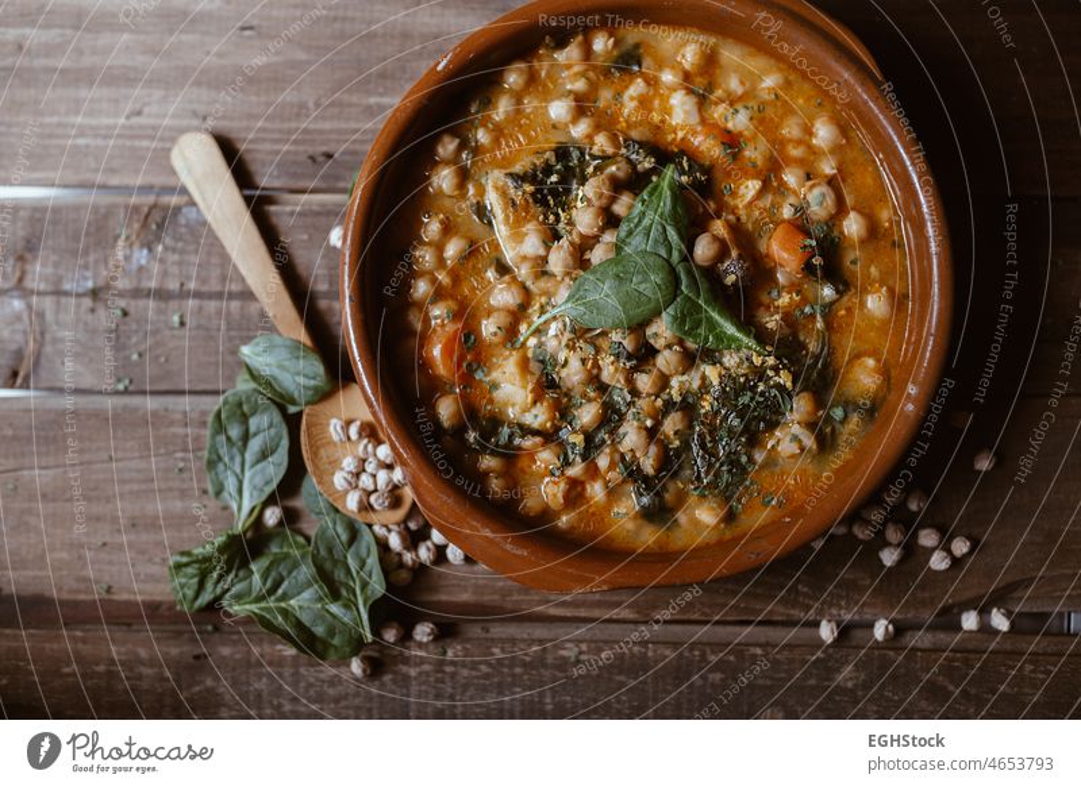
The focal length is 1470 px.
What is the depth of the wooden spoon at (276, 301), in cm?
60.9
